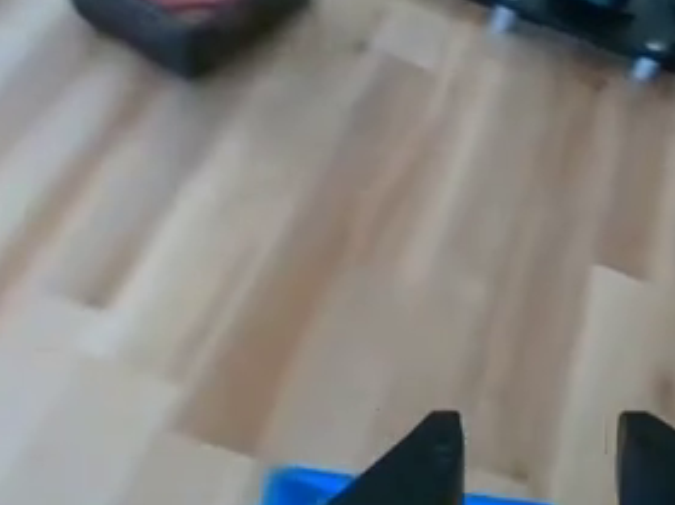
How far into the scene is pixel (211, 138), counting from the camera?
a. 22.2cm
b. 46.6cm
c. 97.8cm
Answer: b. 46.6cm
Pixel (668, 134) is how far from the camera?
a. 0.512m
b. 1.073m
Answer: a. 0.512m
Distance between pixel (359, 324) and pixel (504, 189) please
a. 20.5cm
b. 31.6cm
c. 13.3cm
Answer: c. 13.3cm
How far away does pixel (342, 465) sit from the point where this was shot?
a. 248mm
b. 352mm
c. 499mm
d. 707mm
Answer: b. 352mm
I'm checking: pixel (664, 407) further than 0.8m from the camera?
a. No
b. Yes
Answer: a. No
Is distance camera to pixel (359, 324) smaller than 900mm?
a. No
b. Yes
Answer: b. Yes
